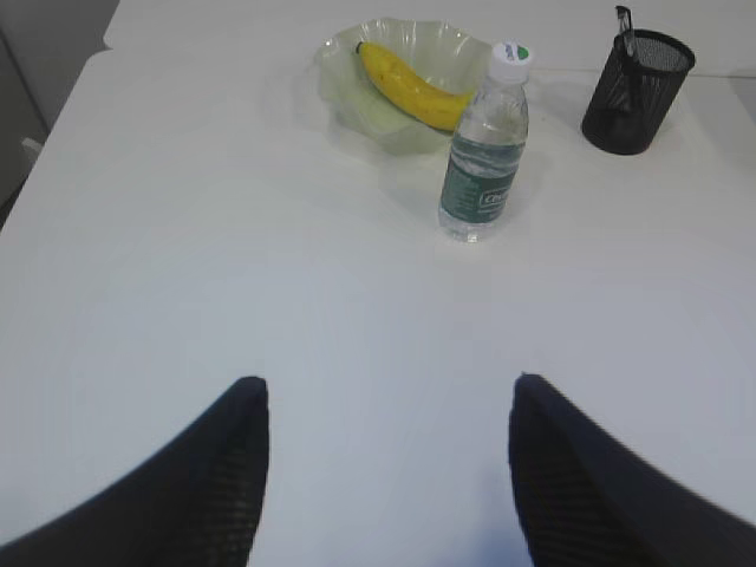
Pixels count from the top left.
Guess the length of the bottle. In inches, please. Tell me briefly.
7.0 inches, roughly.
The bottle — how wide is it in reality (inches)? Tell me briefly.
Looks like 2.2 inches.
The pen holder: how wide (inches)? Tell me briefly.
roughly 3.0 inches
In this picture, how far from the camera is the bottle (inches)? Tell me briefly.
It's about 18.1 inches away.
depth of the banana
In inches, please. Tell me briefly.
Maybe 24.7 inches.
